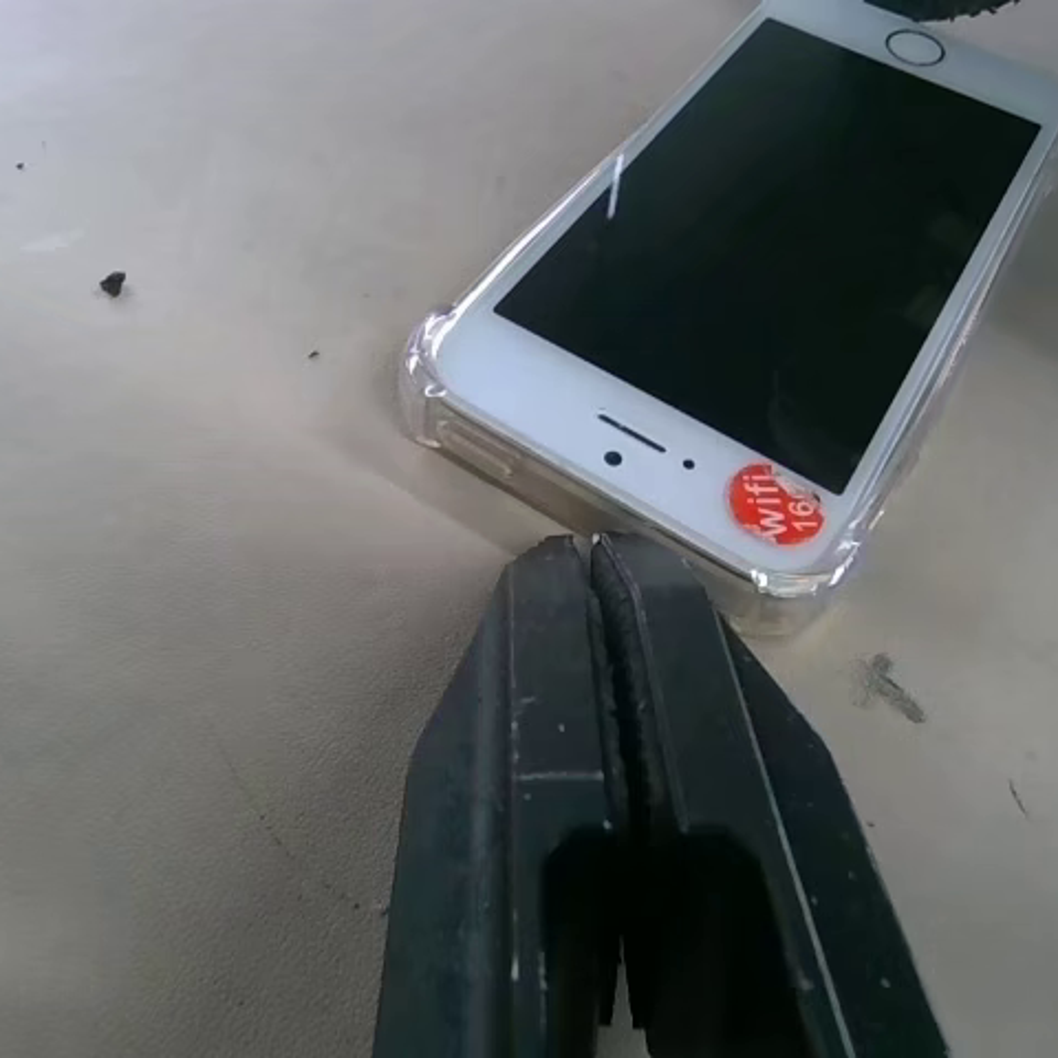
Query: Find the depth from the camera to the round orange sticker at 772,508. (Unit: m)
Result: The round orange sticker at 772,508 sits about 0.102 m away.
